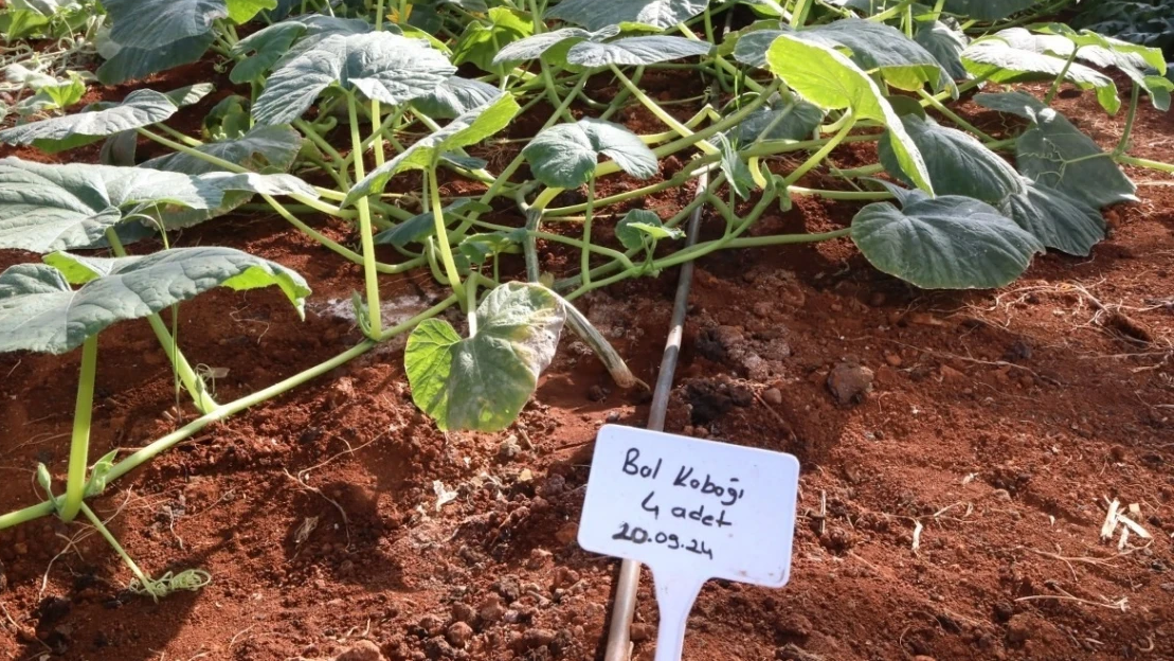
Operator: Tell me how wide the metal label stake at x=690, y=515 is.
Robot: 0.118m
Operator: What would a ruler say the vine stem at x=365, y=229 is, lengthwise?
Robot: 0.200m
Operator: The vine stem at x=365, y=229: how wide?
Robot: 0.011m
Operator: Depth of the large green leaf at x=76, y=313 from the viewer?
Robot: 0.866m
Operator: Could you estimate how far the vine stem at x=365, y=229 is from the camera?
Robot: 1.212m
